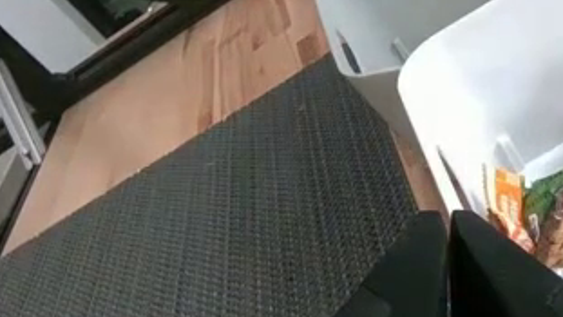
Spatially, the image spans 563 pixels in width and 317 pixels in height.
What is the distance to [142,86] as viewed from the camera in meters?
0.696

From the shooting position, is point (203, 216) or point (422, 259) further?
point (203, 216)

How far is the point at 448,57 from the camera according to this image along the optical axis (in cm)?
22.8

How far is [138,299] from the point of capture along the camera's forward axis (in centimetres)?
39.1

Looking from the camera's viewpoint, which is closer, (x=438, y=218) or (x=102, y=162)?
(x=438, y=218)

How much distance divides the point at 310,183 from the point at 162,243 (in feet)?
0.394

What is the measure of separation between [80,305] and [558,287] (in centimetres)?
40.5

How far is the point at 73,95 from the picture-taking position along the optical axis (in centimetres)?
79.9

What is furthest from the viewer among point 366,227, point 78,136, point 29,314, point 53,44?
point 53,44

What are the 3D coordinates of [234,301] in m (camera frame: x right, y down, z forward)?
(-0.024, 0.077, 0.331)

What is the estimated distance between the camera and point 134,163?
54.4 cm

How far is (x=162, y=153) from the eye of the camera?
52.5 centimetres

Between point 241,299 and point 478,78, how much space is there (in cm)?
17.7

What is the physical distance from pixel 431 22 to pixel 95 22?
3726 mm

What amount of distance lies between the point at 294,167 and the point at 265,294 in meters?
0.094

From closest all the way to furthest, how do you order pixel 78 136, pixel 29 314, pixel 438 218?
pixel 438 218 < pixel 29 314 < pixel 78 136

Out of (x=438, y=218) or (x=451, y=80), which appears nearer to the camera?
(x=438, y=218)

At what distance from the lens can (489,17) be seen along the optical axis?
222mm

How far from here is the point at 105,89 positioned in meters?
0.767

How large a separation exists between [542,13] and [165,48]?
585 millimetres

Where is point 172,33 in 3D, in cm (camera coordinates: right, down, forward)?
(-13.1, -15.6, 76.0)

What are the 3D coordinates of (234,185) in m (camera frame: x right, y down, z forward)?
(-0.030, 0.018, 0.416)

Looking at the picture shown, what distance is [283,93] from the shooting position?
470mm
